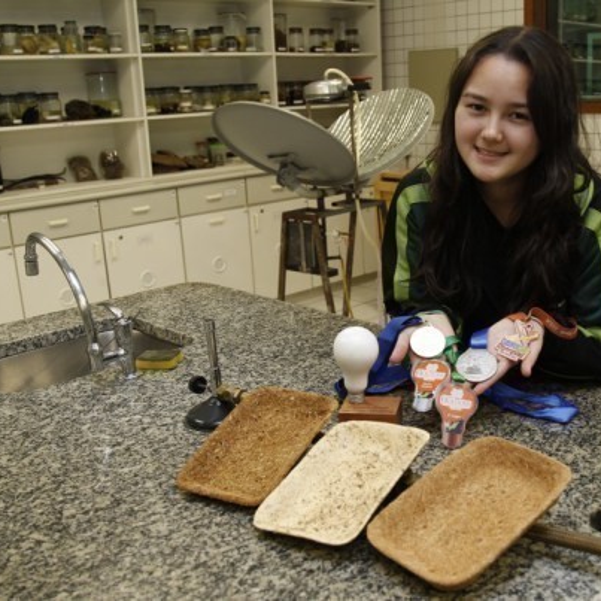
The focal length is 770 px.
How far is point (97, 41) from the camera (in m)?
3.955
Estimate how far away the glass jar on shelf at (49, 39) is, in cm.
380.7
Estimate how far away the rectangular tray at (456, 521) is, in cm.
94.9
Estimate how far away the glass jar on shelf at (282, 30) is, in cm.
473.8
